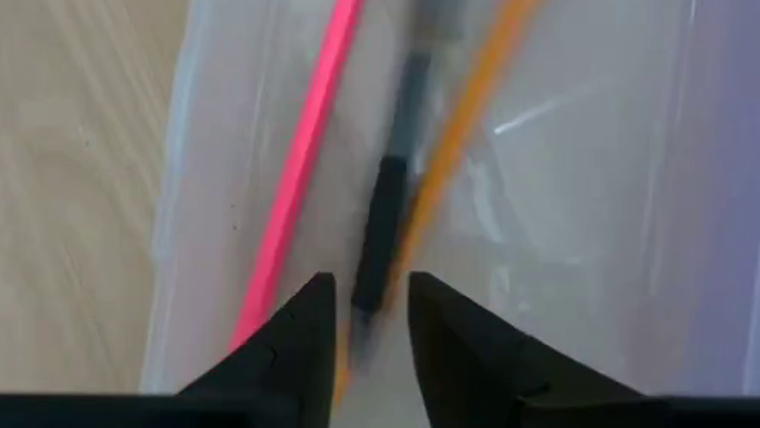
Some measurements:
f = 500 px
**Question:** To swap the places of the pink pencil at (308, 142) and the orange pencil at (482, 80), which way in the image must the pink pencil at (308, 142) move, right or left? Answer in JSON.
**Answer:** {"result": "right"}

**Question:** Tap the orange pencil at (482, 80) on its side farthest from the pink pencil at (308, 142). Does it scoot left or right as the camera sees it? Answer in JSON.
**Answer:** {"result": "left"}

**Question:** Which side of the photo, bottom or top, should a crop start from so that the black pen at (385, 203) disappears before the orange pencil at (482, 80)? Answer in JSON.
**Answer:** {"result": "bottom"}

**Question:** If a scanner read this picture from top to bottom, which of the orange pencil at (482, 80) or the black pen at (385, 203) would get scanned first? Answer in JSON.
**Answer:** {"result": "the orange pencil"}

